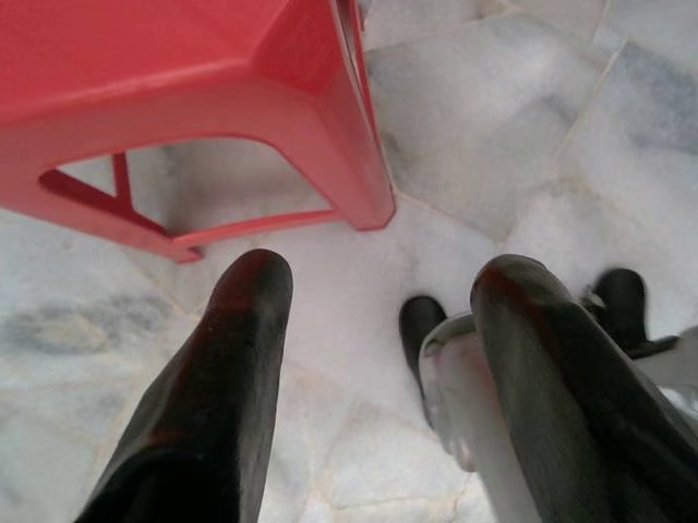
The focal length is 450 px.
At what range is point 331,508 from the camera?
628 millimetres

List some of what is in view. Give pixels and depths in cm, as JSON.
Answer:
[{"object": "red stool", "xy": [187, 87], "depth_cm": 19.9}]

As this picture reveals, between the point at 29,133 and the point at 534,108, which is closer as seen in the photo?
the point at 29,133

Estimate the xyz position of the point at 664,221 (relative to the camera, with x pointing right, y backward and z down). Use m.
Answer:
(0.434, -0.606, -0.059)

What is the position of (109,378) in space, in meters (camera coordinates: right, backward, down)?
(-0.358, -0.655, 0.170)

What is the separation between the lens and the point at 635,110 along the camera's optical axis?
610 millimetres

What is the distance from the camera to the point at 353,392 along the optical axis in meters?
0.626

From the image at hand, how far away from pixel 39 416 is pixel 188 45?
0.697 metres

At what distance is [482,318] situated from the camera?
0.321 ft

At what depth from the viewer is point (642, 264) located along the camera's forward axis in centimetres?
60.7

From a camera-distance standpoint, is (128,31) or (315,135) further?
(315,135)

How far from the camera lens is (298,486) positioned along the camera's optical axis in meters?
0.631

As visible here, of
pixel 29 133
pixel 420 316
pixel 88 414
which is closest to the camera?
pixel 29 133

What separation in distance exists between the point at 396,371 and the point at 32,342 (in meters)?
0.546

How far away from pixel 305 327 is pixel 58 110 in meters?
0.461

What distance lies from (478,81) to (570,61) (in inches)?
5.20

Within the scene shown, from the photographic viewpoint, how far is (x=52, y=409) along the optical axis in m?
0.663

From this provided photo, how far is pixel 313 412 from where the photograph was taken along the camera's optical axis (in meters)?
0.630
